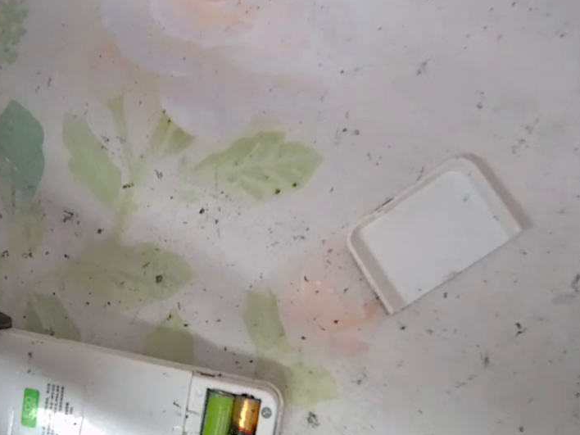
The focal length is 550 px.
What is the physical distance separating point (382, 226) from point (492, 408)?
0.077 meters

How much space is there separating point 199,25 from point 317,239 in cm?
10.7

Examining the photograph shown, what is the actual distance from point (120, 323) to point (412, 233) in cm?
12.6

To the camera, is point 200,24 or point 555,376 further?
point 200,24

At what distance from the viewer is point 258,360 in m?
0.223

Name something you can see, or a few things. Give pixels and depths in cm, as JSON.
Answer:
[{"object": "white battery cover", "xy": [437, 228], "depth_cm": 23.4}]

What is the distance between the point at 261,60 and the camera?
0.257m

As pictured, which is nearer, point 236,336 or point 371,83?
point 236,336

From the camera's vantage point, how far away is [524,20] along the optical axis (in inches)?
10.16

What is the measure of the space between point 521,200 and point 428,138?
4.2 cm

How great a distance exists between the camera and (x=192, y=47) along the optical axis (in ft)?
0.853

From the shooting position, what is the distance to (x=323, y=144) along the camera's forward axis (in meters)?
0.247

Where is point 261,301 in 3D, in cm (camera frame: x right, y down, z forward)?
(-1.3, 3.4, 22.9)

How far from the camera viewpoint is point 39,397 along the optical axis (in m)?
0.202

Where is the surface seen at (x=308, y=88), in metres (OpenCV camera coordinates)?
(0.005, -0.049, 0.253)

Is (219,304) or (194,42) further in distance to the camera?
(194,42)

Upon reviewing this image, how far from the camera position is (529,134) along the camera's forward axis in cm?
24.6

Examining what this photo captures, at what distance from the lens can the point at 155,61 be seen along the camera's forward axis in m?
0.259
